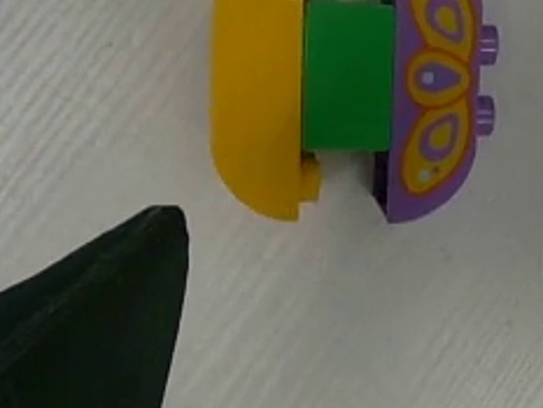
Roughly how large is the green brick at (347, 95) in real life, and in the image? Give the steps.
Physical size ~ 3.1 cm
Endpoints: (346, 149), (350, 2)
Size in the image = sqrt((350 - 346)**2 + (149 - 2)**2) = 147 px
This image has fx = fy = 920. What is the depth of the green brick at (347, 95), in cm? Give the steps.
Distance = focal length * physical size / size in the image = 920 * 3.1 / 147 = 19.4 cm
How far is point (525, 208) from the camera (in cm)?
23.4
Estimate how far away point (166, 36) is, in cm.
21.8
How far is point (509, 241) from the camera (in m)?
0.234
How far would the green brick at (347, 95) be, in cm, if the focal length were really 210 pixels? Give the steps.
Distance = focal length * physical size / size in the image = 210 * 3.1 / 147 = 4.4 cm
